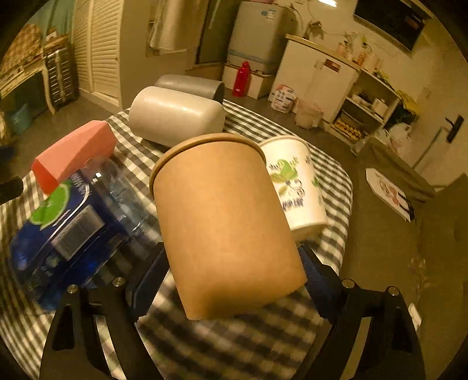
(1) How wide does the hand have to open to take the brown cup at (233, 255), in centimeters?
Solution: 6.6 centimeters
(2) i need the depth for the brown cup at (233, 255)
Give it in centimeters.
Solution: 7.2 centimeters
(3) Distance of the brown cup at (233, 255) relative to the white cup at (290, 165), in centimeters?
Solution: 9.4 centimeters
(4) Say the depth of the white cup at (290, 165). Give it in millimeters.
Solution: 139 millimeters
